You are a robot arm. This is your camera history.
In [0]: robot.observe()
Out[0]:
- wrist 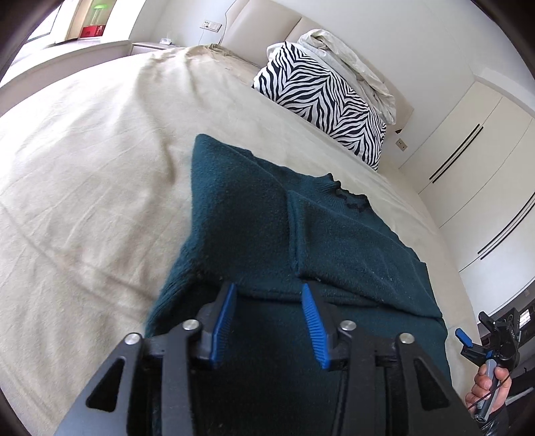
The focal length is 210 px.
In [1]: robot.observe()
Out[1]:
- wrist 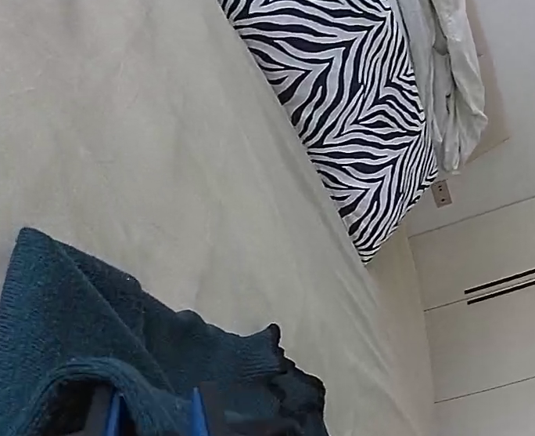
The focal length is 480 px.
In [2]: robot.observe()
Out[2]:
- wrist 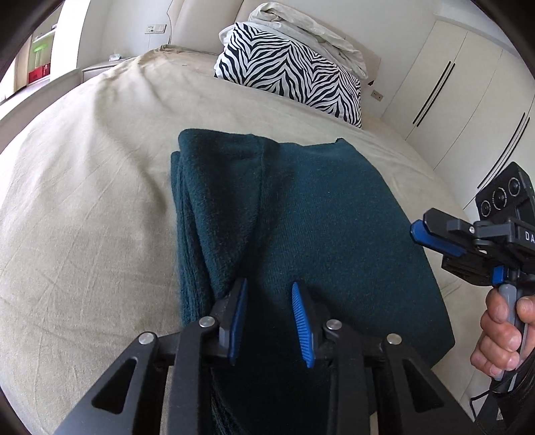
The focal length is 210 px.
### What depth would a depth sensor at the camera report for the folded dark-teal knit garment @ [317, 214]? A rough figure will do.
Approx. 16 cm.

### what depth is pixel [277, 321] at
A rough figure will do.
Approx. 11 cm.

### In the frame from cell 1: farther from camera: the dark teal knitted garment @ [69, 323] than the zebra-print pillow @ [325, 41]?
No.

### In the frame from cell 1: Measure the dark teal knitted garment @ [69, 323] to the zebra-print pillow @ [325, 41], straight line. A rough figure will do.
Approx. 60 cm.

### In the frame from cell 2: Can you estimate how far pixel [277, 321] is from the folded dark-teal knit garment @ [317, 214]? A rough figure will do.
Approx. 9 cm.

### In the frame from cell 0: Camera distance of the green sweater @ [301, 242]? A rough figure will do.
Approx. 18 cm.

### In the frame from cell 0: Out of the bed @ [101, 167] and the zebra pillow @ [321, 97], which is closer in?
The bed.

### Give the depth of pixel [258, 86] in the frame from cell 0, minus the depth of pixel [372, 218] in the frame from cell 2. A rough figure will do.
39 cm.

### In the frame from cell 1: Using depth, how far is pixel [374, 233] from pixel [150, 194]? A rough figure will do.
Approx. 63 cm.

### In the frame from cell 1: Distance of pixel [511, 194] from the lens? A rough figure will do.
Approx. 231 cm.

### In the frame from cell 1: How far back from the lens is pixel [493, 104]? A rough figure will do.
Approx. 195 cm.

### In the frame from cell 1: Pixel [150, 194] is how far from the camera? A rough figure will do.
Approx. 26 cm.

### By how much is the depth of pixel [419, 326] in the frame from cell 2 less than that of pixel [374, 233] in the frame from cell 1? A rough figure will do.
71 cm.

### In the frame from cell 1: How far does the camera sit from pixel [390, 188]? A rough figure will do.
Approx. 82 cm.

